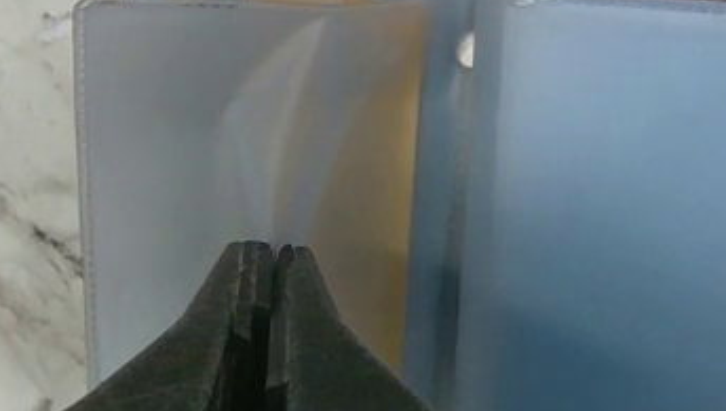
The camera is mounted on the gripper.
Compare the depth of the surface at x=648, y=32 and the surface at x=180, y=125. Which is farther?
The surface at x=180, y=125.

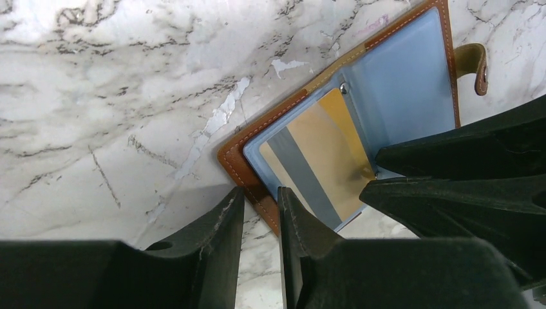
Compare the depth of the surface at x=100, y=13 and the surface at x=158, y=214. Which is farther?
The surface at x=158, y=214.

